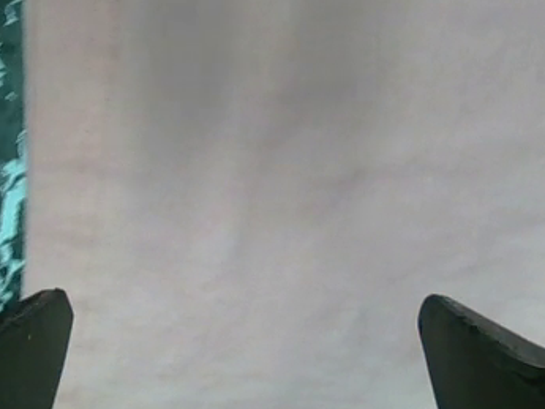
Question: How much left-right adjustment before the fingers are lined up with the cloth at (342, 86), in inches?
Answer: right 1.2

